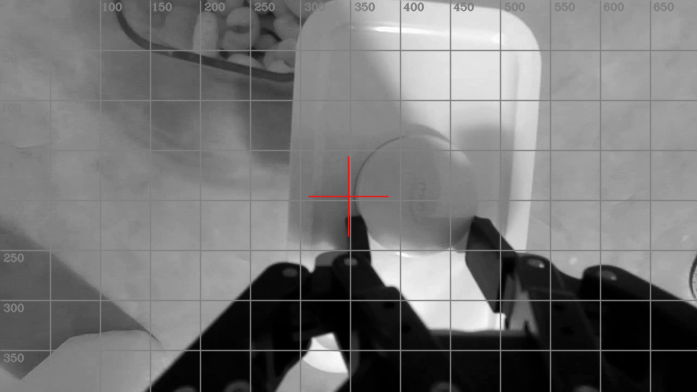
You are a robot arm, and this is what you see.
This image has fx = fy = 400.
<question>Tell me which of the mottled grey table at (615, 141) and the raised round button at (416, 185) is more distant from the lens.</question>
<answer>the mottled grey table</answer>
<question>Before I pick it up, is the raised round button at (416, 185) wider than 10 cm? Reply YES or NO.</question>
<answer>NO</answer>
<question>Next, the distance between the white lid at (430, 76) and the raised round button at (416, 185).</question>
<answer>5.0 cm</answer>
